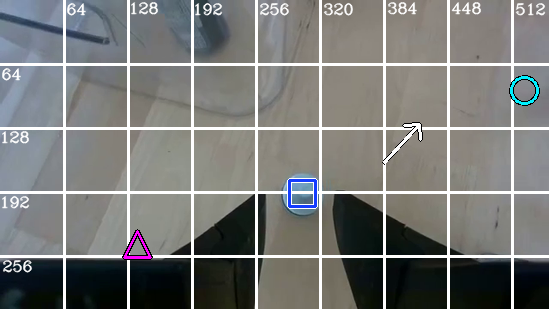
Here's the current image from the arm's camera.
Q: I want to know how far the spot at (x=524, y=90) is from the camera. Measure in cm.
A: Around 15.4 cm.
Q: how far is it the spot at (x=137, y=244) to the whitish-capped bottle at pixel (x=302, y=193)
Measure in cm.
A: Just about 9.3 cm.
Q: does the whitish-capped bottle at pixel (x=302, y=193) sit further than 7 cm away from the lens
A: Yes.
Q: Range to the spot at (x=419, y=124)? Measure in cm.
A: It's roughly 15.4 cm from the lens.
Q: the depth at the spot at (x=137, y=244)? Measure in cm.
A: That's 14.9 cm.
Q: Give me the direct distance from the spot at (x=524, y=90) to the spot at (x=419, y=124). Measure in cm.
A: approx 6.3 cm
